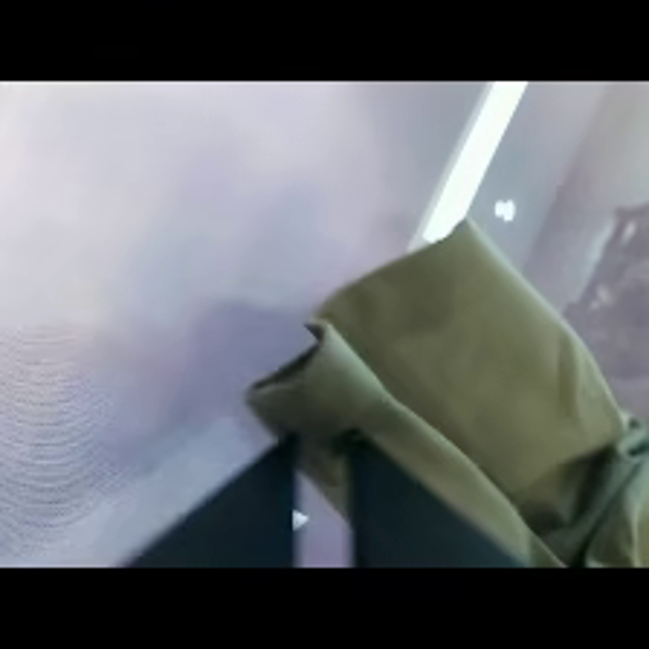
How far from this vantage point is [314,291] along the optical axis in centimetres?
18.9

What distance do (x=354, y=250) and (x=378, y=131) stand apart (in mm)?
34

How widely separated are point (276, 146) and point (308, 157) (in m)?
0.010

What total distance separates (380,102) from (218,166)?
0.181 feet

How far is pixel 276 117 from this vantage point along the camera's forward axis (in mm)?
173

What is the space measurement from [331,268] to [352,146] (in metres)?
0.033

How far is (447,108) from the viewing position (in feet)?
0.688

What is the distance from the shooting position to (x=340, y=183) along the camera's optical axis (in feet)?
0.619

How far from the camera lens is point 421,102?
202 millimetres

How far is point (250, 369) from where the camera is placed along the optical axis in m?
0.180

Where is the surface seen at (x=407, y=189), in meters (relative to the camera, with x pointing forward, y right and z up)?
(0.204, 0.031, 0.043)

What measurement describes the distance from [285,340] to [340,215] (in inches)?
1.48

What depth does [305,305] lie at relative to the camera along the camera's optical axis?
7.40 inches

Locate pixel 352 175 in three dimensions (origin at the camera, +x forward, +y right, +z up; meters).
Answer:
(0.191, 0.014, 0.044)

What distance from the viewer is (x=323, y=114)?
0.594 feet

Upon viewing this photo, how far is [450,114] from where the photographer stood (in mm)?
211

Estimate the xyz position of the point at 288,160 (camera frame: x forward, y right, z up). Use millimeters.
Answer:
(177, -4, 45)
